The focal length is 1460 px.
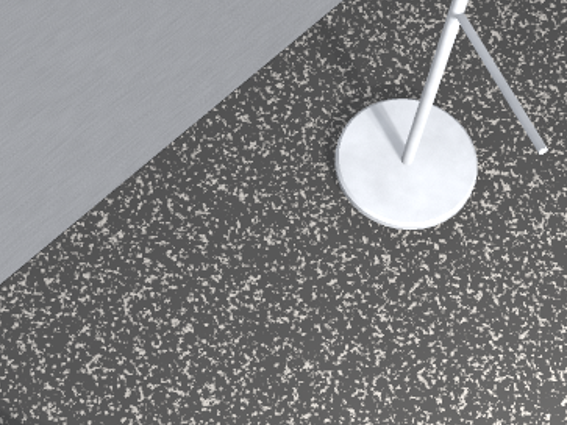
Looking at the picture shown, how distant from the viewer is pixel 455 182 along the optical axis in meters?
1.489

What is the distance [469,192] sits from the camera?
4.877 ft

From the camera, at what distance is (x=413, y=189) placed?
148.2cm

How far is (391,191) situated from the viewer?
4.854 ft

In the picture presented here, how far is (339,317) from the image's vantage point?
1434 mm

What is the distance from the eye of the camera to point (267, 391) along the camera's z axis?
55.00 inches

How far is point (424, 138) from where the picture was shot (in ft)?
4.946

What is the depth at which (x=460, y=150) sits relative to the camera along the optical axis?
150.4cm

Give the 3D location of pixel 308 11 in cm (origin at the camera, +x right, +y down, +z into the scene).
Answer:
(4.5, -35.9, 262.0)

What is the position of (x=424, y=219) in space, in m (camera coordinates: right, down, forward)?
(0.141, 0.007, 1.469)

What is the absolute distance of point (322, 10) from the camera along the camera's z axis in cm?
262.4
